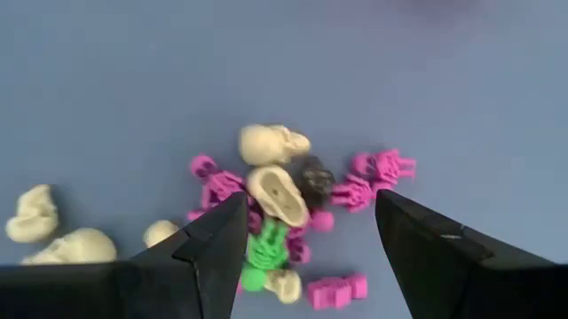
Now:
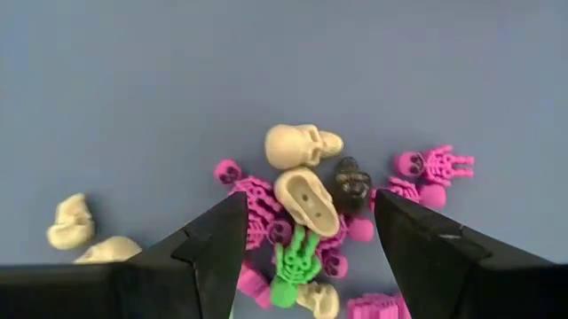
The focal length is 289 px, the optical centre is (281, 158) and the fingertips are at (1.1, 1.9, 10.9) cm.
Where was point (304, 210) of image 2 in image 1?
[276, 203]
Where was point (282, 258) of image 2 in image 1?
[254, 246]
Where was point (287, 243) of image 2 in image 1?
[257, 233]
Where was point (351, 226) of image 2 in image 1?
[314, 217]
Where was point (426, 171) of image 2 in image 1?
[378, 171]
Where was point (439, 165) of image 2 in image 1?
[389, 166]
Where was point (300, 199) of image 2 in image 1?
[271, 193]
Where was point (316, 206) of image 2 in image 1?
[286, 200]
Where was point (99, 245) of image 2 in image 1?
[67, 238]
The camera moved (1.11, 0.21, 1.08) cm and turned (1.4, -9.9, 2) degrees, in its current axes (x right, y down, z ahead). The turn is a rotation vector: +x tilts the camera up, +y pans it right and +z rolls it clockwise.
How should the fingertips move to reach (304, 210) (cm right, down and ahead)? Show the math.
Same point in image 1: (276, 203)
Lens distortion: small
Corrected for the turn = (276, 203) rotated by (-1.4, 9.9, -2) degrees = (328, 210)
Shift in x = 328 − 304 = 24 px
Pixels from centre = 328 − 281 = 47 px
Depth = (focal length × move right − pixels from centre × move ahead) ÷ shift = (289 × 1.11 − 47 × 1.08) ÷ 24 = (320.79 − 50.76) ÷ 24 = 270.03 ÷ 24 = 11.3 cm
Right of the camera = (x − centre x) × depth ÷ focal length = (304 − 281) × 11.3 ÷ 289 = 0.9 cm
Down from the camera = (y − centre y) × depth ÷ focal length = (210 − 158) × 11.3 ÷ 289 = 2.0 cm
Offset = (right, down, depth) − fingertips = (0.9, 2.0, 11.3) − (1.1, 1.9, 10.9) = (-0.2, 0.1, 0.4) cm
Would closing now pinch that exact spot? yes
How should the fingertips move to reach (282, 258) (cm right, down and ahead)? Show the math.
Same point in image 1: (254, 246)
Lens distortion: small
Corrected for the turn = (254, 246) rotated by (-1.4, 9.9, -2) degrees = (307, 254)
Shift in x = 307 − 282 = 25 px
Pixels from centre = 307 − 281 = 26 px
Depth = (focal length × move right − pixels from centre × move ahead) ÷ shift = (289 × 1.11 − 26 × 1.08) ÷ 25 = (320.79 − 28.08) ÷ 25 = 292.71 ÷ 25 = 11.7 cm
Right of the camera = (x − centre x) × depth ÷ focal length = (282 − 281) × 11.7 ÷ 289 = 0.0 cm
Down from the camera = (y − centre y) × depth ÷ focal length = (258 − 158) × 11.7 ÷ 289 = 4.0 cm
Offset = (right, down, depth) − fingertips = (0.0, 4.0, 11.7) − (1.1, 1.9, 10.9) = (-1.1, 2.1, 0.8) cm
Would closing now pinch that exact spot? no
